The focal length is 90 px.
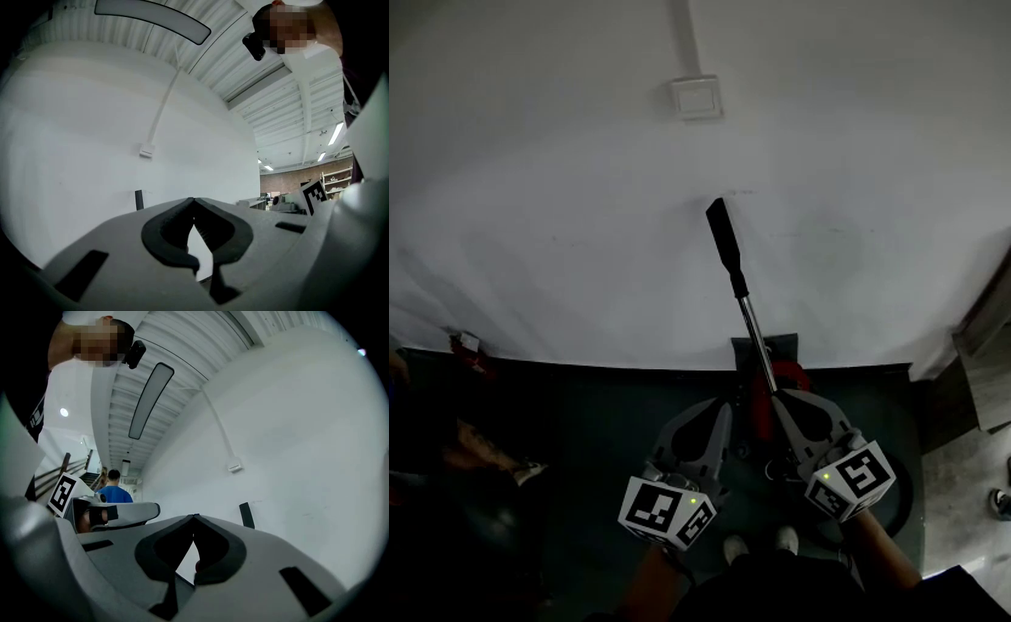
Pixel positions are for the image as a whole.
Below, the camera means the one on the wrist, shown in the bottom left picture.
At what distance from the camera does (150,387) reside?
0.72 meters

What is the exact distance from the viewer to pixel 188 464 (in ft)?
3.40

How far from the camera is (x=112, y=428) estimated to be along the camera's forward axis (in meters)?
1.40

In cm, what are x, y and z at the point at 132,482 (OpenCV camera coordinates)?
(-290.6, 70.8, 373.6)

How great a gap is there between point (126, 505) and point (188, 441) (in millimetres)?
1085

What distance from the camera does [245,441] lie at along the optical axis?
0.58 meters

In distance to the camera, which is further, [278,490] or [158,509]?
[278,490]

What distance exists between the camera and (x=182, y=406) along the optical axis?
1396 mm

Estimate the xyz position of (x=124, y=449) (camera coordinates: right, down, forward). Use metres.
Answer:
(-1.879, -0.468, 2.065)

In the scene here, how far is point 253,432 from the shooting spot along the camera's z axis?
539mm

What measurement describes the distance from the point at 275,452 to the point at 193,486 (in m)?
0.73

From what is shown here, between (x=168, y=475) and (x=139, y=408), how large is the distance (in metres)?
1.02

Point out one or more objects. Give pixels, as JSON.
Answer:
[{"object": "nozzle", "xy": [247, 515]}]

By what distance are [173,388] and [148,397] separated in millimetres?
488

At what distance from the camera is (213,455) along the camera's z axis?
30.72 inches

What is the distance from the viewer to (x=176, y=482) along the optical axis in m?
1.17

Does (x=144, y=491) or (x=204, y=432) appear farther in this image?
(x=144, y=491)

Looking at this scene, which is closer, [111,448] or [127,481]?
[111,448]
